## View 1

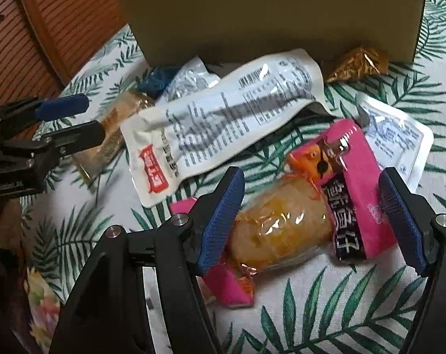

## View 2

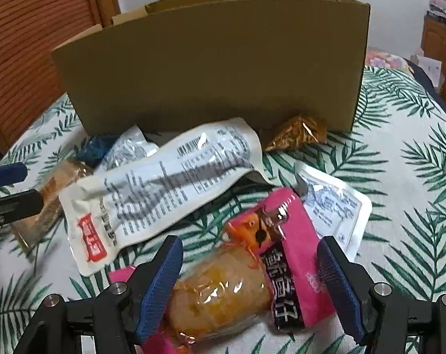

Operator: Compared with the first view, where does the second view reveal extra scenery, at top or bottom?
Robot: top
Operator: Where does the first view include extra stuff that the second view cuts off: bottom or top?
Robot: bottom
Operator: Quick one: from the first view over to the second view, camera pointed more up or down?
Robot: up
